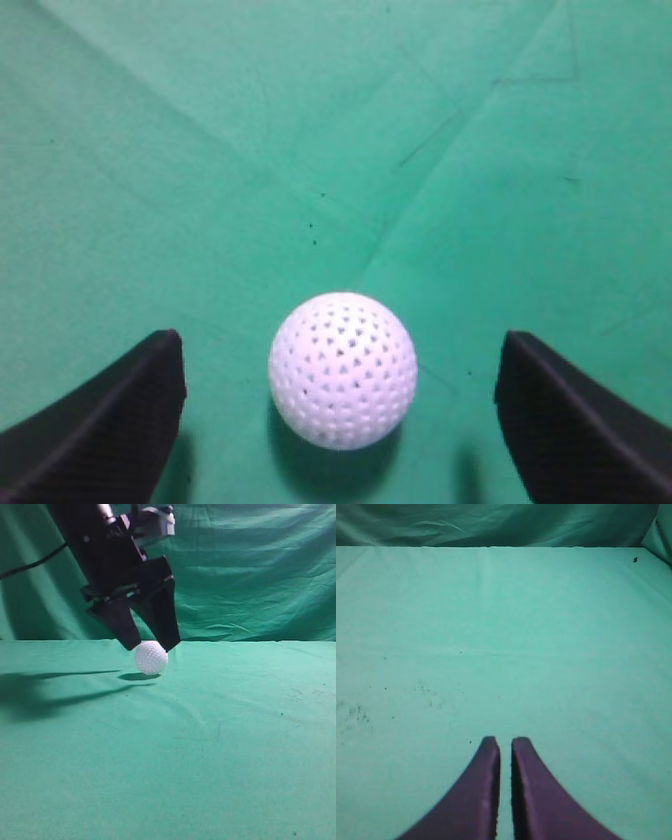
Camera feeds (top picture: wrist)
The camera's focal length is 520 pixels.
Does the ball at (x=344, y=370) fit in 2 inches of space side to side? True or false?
true
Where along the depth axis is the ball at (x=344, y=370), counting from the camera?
About 4.9 inches.
